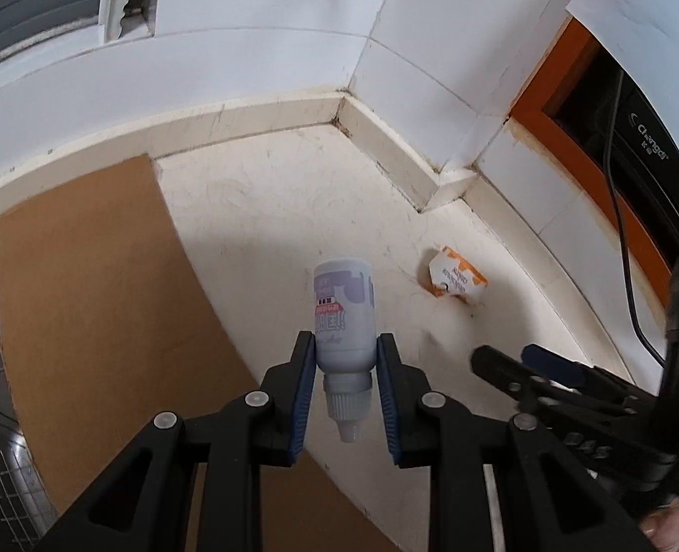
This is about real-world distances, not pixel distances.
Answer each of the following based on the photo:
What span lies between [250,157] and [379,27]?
0.22 metres

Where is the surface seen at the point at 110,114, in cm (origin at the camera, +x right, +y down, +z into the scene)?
(-24.6, -16.7, 22.5)

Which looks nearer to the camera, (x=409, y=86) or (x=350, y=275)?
(x=350, y=275)

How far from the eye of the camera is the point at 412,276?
291mm

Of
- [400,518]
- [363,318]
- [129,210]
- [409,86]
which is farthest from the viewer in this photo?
[409,86]

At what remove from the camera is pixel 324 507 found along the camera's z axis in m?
0.15

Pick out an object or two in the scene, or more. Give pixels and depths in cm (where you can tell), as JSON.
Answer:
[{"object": "brown cardboard sheet", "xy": [101, 294], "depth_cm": 18.2}, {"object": "small white bottle", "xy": [343, 314], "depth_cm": 11.6}, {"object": "black cable", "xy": [620, 224]}]

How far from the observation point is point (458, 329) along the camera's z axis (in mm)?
269

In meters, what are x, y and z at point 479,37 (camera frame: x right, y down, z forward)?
(0.131, -0.223, 0.203)

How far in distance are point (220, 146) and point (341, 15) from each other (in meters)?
0.21

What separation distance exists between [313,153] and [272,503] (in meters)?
0.35

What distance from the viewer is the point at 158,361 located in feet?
0.58

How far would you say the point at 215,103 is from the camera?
0.30 metres

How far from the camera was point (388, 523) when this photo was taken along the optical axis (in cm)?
16.1

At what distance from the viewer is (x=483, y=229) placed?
35.6cm

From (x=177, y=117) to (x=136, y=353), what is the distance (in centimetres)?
24.8

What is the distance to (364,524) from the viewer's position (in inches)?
6.06
